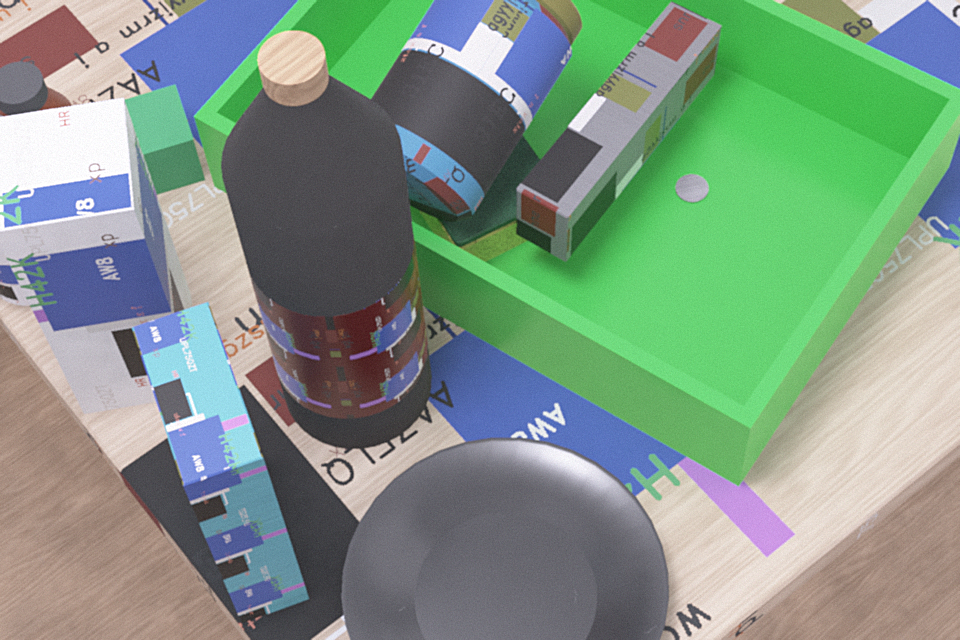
Distance of the bottle at (330, 248) from the lens? A rough figure will do.

35 inches

How far is the bottle at (330, 248) away from the cube at (165, 139)? A rough figure will do.

11 inches

what depth is the box at (616, 131) at
A rough figure will do.

42 inches

the depth at the cube at (165, 139)? A rough figure will do.

44 inches

